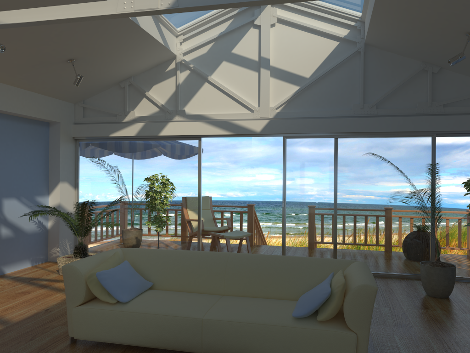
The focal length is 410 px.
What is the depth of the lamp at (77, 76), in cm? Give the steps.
Edges: (71, 58), (78, 87)
Physical span: about 38.3 cm
Span in pixels = sqrt((78 - 71)^2 + (87 - 58)^2) = 30 px
Depth = focal length * physical span / span in pixels = 410 * 38.3 / 30 = 523.4 cm
